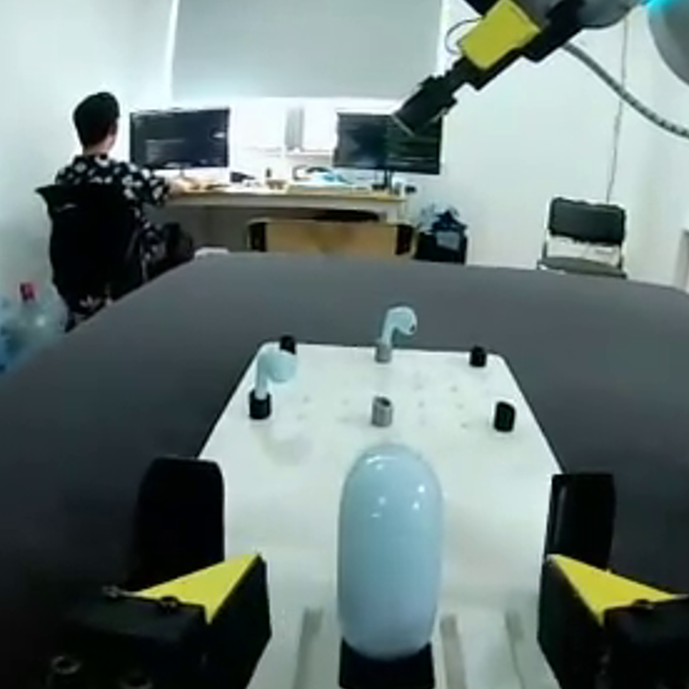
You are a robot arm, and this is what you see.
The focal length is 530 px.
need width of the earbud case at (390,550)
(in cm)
Roughly 2.2 centimeters.

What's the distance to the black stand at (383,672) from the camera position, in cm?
It's roughly 10.0 centimeters from the lens.

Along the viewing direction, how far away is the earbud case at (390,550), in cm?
It's roughly 10.2 centimeters from the lens.

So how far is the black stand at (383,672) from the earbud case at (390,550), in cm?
About 2.9 centimeters apart.

